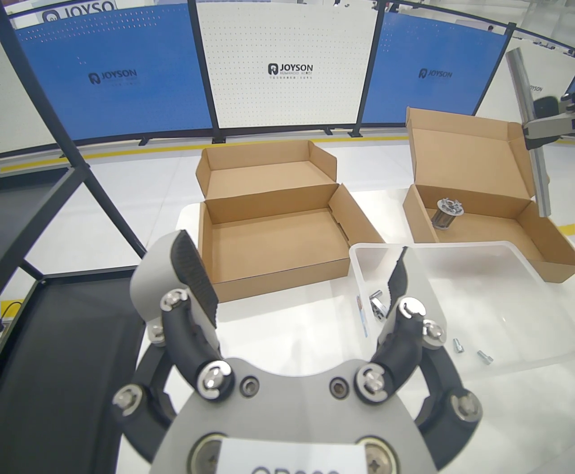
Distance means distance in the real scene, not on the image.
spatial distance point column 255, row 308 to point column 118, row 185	1.78 m
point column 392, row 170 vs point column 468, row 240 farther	point column 392, row 170
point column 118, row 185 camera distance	1.58 m
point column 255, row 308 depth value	0.37 m
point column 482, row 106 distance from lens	2.17 m
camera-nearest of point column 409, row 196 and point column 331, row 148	point column 409, row 196
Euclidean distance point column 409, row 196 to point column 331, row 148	1.71 m
